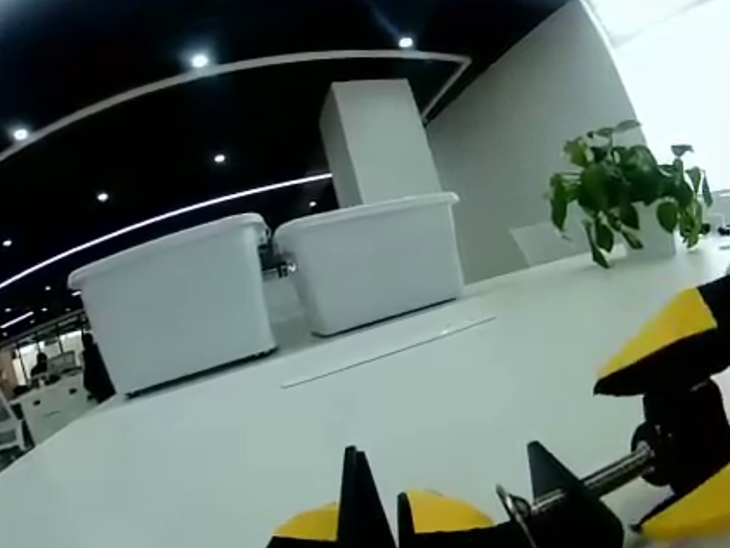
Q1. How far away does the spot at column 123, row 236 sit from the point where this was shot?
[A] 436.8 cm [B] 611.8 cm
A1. A

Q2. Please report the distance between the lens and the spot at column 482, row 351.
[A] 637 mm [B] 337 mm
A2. B

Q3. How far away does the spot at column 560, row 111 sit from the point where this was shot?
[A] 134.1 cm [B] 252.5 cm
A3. B

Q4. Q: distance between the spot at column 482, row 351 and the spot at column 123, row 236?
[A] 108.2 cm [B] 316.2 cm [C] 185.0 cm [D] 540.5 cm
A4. D

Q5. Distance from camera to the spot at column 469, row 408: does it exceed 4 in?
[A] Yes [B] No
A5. A

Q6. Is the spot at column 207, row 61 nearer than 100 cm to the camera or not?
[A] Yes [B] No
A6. B

